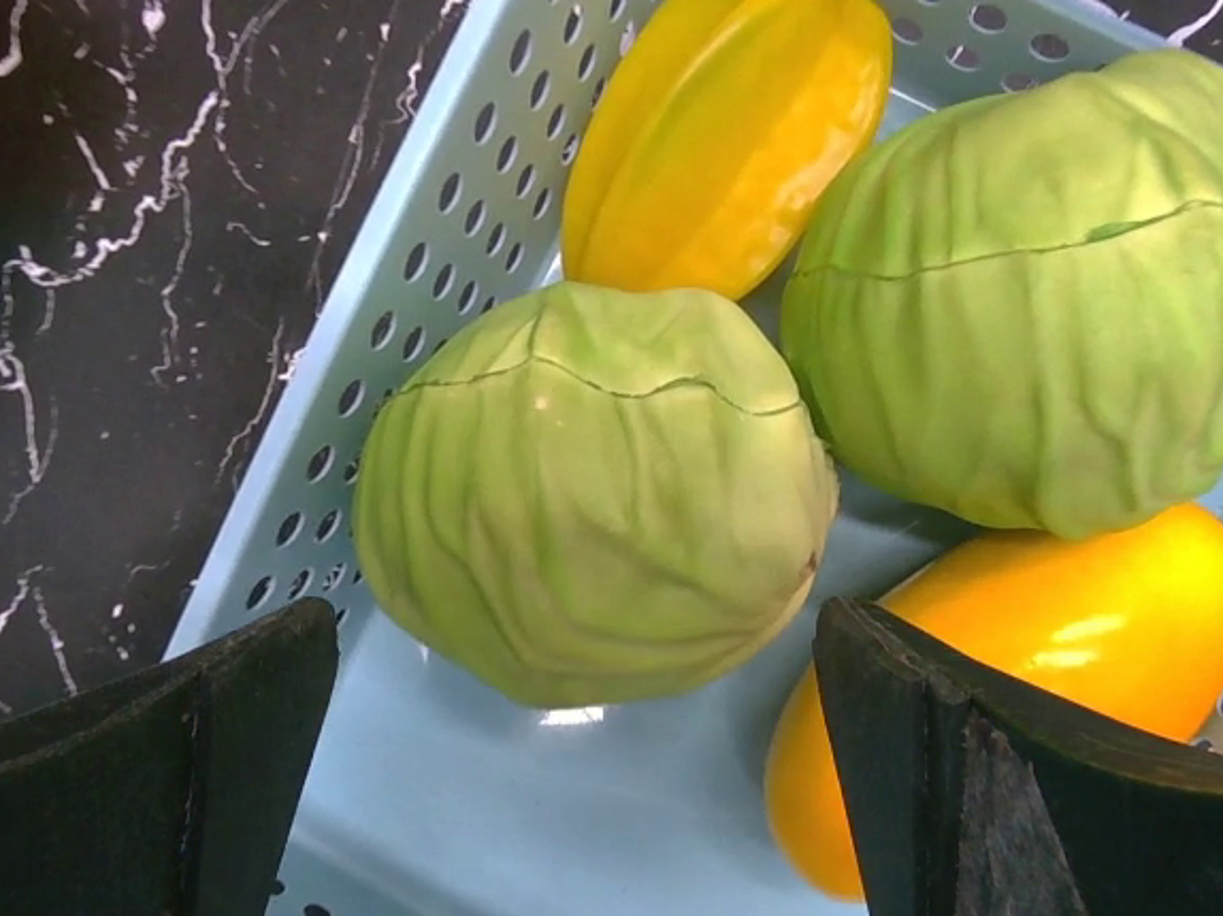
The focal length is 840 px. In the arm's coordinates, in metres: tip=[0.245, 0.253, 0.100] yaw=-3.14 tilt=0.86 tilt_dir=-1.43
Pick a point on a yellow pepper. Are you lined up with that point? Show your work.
Yellow pepper: at (736, 107)
Going straight down, the gripper lands at: (576, 613)
Gap right in the image: about 0.027 m
Gap up in the image: about 0.105 m
Image right, in the arm's axes = (cos(yaw), sin(yaw)) = (cos(-3.14), sin(-3.14)) = (-1.000, -0.002)
Image up, in the arm's axes = (-sin(yaw), cos(yaw)) = (0.002, -1.000)
Move = gap right * image right + gap up * image up = 0.027 * (-1.000, -0.002) + 0.105 * (0.002, -1.000) = (-0.027, -0.105) m
Goal = tip + move = (0.245, 0.253) + (-0.027, -0.105) = (0.218, 0.148) m
Distance to move = sqrt((-0.027)^2 + (-0.105)^2) = 0.108 m
Lined up (within 0.02 m)? 0.108 >= 0.02, so no
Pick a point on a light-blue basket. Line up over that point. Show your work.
Light-blue basket: at (499, 861)
Going straight down, the gripper lands at: (576, 613)
Gap right in the image: about -0.037 m
Gap up in the image: about -0.084 m
Image right, in the arm's axes = (cos(yaw), sin(yaw)) = (cos(-3.14), sin(-3.14)) = (-1.000, -0.002)
Image up, in the arm's axes = (-sin(yaw), cos(yaw)) = (0.002, -1.000)
Move = gap right * image right + gap up * image up = -0.037 * (-1.000, -0.002) + (-0.084) * (0.002, -1.000) = (0.037, 0.084) m
Goal = tip + move = (0.245, 0.253) + (0.037, 0.084) = (0.282, 0.337) m
Distance to move = sqrt(0.037^2 + 0.084^2) = 0.092 m
Lined up already (within 0.02 m)? 0.092 >= 0.02, so no
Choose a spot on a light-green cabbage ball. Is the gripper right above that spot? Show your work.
Light-green cabbage ball: at (1042, 303)
Going straight down, the gripper lands at: (576, 613)
Gap right in the image: about 0.074 m
Gap up in the image: about 0.051 m
Image right, in the arm's axes = (cos(yaw), sin(yaw)) = (cos(-3.14), sin(-3.14)) = (-1.000, -0.002)
Image up, in the arm's axes = (-sin(yaw), cos(yaw)) = (0.002, -1.000)
Move = gap right * image right + gap up * image up = 0.074 * (-1.000, -0.002) + 0.051 * (0.002, -1.000) = (-0.074, -0.051) m
Goal = tip + move = (0.245, 0.253) + (-0.074, -0.051) = (0.171, 0.202) m
Distance to move = sqrt((-0.074)^2 + (-0.051)^2) = 0.090 m
Lined up (within 0.02 m)? 0.090 >= 0.02, so no
